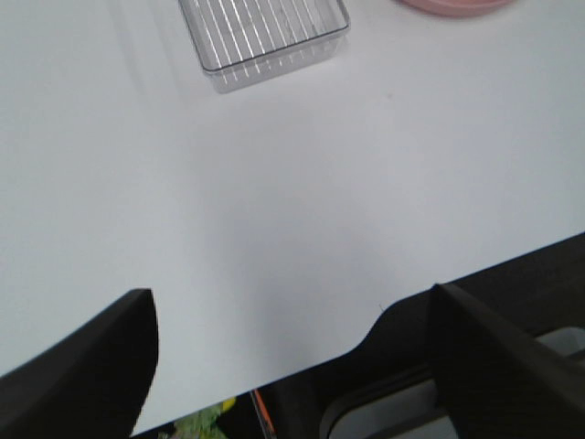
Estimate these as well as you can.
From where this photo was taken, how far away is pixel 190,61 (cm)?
Roughly 42.3 cm.
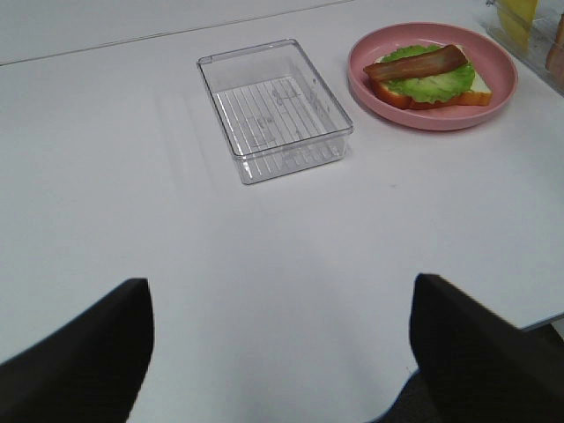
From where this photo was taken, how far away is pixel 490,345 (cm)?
Roughly 8.2 cm.
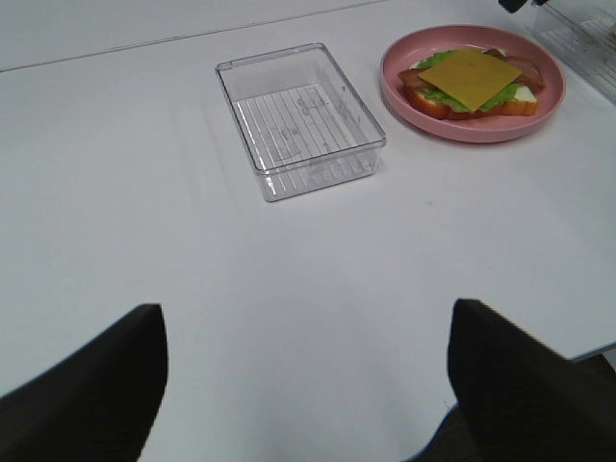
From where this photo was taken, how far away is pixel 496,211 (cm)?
Roughly 46.0 cm.
